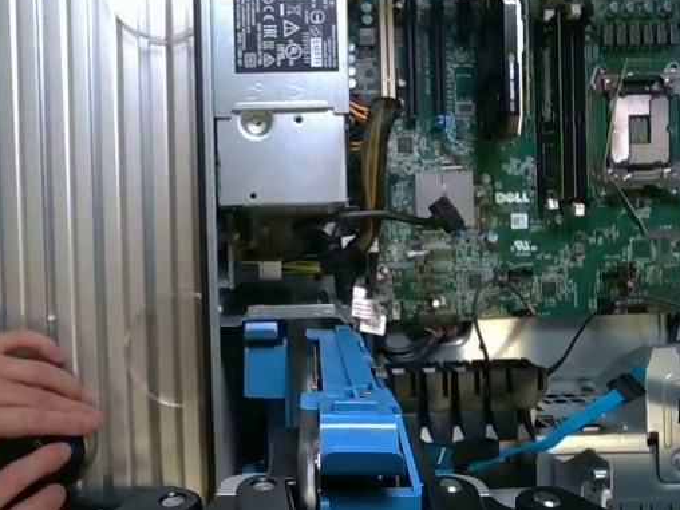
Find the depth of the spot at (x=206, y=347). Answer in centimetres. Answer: 25.1 cm
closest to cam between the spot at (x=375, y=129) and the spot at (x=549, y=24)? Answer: the spot at (x=375, y=129)
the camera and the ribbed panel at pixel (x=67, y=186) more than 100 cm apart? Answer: no
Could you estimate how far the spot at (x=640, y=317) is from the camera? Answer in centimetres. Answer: 44.4 cm
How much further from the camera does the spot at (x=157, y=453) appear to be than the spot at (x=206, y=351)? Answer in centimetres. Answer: 17.3 cm
